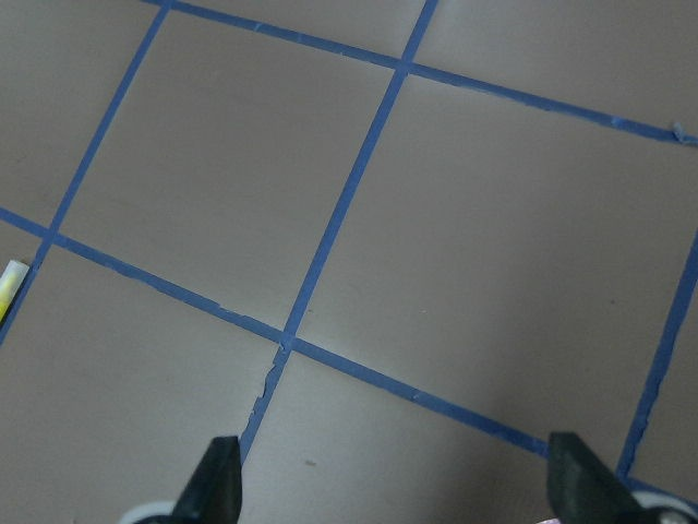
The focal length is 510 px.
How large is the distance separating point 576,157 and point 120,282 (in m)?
0.37

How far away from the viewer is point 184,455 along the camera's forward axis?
381 mm

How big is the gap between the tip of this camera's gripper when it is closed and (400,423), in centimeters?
20.4

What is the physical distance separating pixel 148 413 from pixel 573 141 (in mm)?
383

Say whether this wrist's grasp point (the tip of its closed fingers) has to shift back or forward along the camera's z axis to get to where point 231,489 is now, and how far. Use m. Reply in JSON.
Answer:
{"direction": "back", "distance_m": 0.025}

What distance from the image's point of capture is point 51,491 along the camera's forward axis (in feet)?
1.30

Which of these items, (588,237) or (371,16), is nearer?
(588,237)

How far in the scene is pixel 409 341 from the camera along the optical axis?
366mm

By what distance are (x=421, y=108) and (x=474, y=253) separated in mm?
126

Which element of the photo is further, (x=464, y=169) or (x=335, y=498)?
(x=464, y=169)

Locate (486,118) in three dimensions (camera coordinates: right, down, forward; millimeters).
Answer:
(104, -112, 390)

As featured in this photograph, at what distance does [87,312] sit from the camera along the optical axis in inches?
16.61

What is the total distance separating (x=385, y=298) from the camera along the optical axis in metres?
0.38

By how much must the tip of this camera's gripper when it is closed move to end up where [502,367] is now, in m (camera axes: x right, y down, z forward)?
(0.092, 0.014, 0.190)

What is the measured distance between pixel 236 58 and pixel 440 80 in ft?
0.59

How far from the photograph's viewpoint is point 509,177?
0.38 meters

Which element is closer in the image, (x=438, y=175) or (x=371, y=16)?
(x=438, y=175)

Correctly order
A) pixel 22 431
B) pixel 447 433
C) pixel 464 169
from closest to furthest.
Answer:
pixel 447 433
pixel 464 169
pixel 22 431

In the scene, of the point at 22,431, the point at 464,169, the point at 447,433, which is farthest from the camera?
the point at 22,431

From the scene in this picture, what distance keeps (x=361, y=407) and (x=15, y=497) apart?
0.29m

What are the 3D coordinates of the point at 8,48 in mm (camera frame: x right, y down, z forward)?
(-345, -216, 504)

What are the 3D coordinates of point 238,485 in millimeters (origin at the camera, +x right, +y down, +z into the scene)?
(-32, 63, 143)

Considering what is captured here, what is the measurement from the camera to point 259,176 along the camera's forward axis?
418mm

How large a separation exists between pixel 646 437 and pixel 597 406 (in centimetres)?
3.4

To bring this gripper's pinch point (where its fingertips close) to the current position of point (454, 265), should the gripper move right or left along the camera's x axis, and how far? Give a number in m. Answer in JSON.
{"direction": "right", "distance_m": 0.063}

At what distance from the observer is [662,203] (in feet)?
1.16

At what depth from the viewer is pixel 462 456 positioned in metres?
0.34
